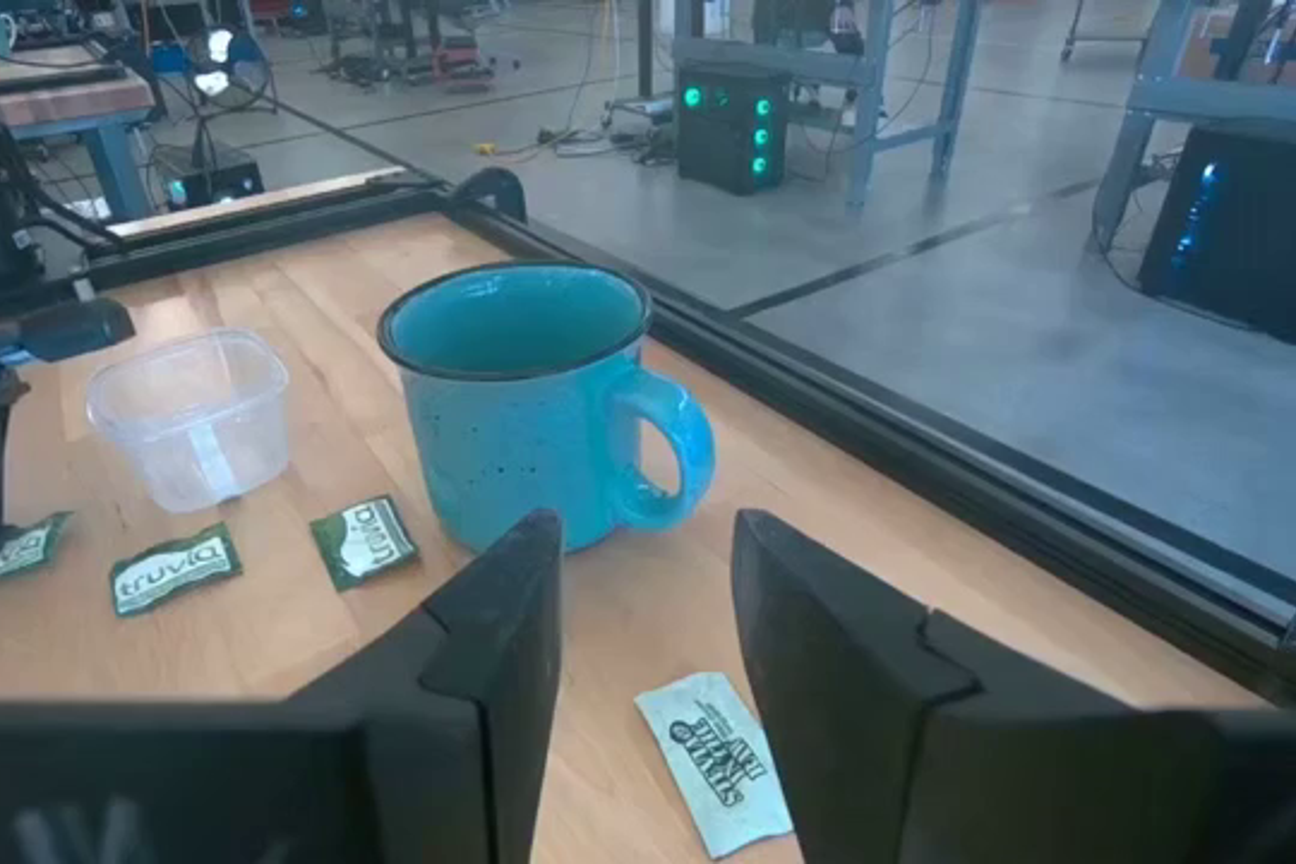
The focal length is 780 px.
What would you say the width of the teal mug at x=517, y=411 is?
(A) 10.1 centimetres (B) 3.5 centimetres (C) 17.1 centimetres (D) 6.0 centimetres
(A) 10.1 centimetres
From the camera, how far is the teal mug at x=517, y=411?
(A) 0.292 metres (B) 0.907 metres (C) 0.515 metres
(A) 0.292 metres
